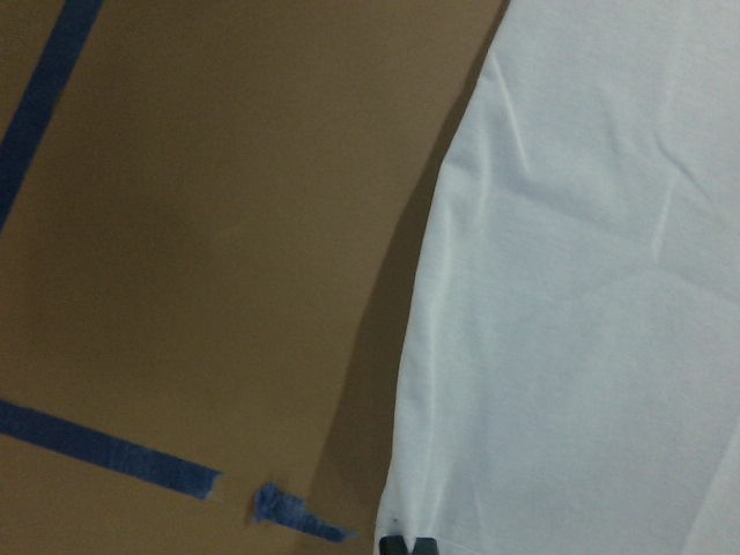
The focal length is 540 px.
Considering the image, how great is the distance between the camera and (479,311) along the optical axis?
184 millimetres

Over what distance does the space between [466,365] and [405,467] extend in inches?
1.55

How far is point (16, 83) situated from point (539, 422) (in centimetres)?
20.1

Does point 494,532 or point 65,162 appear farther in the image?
point 494,532

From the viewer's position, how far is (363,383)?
0.18 meters

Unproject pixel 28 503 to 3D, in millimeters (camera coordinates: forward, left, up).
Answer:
(164, 105, -69)

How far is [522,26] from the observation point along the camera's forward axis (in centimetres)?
18.5

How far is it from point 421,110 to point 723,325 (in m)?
0.14

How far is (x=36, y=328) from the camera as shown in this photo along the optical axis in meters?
0.16

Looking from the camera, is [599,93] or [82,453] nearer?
[82,453]

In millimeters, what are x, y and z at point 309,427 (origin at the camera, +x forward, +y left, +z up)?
(176, 20, -48)

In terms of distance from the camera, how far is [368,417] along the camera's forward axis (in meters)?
0.18

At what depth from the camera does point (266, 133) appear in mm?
174

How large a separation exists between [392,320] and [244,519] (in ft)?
0.26

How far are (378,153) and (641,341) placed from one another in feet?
0.38

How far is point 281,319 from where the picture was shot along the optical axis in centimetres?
17.5

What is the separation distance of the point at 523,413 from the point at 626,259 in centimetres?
6.6

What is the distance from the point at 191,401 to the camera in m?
0.17

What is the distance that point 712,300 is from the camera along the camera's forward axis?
7.74 inches

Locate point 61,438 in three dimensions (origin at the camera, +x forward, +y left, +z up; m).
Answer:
(0.166, 0.095, -0.049)
